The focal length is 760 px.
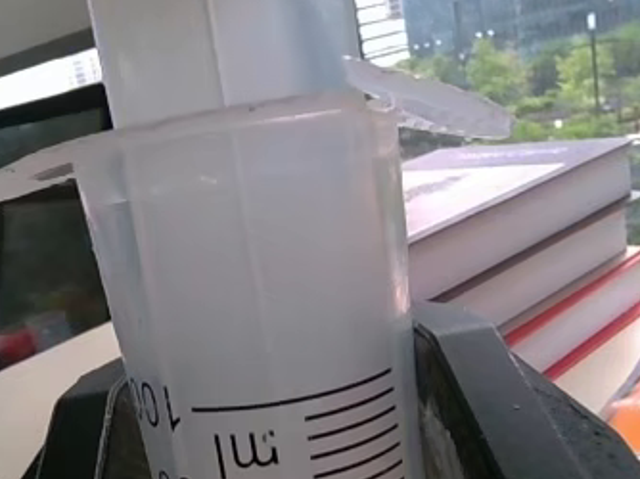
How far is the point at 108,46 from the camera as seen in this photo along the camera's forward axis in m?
0.081

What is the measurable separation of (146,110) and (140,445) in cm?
3.8

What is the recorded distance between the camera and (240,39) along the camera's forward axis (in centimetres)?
7.8

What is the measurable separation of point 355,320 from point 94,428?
3.0cm

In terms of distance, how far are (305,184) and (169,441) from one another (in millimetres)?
31

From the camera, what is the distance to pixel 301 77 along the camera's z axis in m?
0.079

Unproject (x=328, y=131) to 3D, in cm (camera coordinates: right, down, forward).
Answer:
(0.1, -1.1, 7.8)

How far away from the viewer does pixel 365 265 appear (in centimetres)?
8.2

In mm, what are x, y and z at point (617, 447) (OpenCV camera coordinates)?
(26, 18, 69)

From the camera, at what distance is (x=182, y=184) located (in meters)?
0.075

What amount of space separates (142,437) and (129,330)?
13 mm

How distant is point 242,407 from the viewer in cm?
7.7

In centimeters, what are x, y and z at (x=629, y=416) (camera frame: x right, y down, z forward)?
(9.9, 5.7, 25.4)

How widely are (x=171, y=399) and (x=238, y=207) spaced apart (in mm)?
22

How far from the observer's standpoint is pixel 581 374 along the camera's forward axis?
1.514 ft

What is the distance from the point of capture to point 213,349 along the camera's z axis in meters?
0.077

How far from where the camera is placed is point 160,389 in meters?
0.079

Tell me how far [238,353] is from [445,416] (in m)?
0.023
